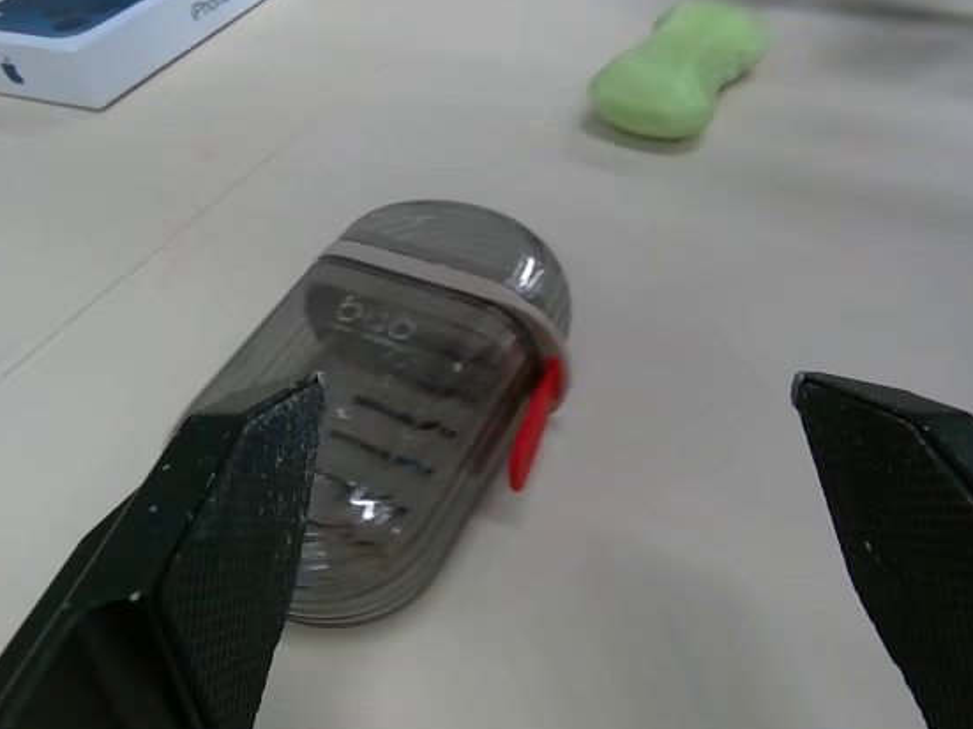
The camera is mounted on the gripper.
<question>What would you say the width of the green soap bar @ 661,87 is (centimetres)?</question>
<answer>Approximately 3.9 centimetres</answer>
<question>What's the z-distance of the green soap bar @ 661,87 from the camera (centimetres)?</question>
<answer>Approximately 25.7 centimetres</answer>
